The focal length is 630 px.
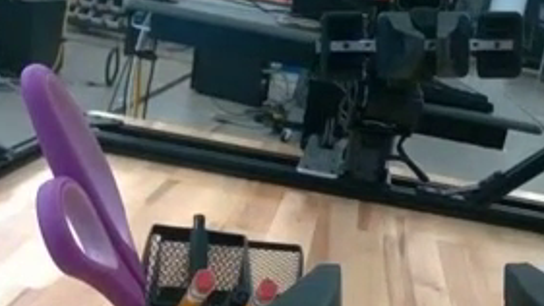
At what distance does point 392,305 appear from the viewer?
399 millimetres

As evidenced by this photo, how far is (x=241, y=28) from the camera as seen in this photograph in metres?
1.004

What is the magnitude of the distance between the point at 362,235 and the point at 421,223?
6.3cm

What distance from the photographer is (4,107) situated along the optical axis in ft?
10.229

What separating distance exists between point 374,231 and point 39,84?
0.321m

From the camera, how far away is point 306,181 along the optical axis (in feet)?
2.103

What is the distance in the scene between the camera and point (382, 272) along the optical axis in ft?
1.430

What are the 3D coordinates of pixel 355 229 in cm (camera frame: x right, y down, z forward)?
(6.7, 6.1, 49.1)

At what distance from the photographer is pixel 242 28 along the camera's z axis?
1.003 m

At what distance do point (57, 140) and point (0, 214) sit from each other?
0.238 meters

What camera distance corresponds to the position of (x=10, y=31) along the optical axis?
3640mm

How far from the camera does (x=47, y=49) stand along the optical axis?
374.1cm

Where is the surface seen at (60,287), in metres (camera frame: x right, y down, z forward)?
(-0.120, 0.078, 0.380)

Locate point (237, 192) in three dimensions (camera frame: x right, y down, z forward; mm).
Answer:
(-28, 35, 554)

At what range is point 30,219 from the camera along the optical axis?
44.8 centimetres
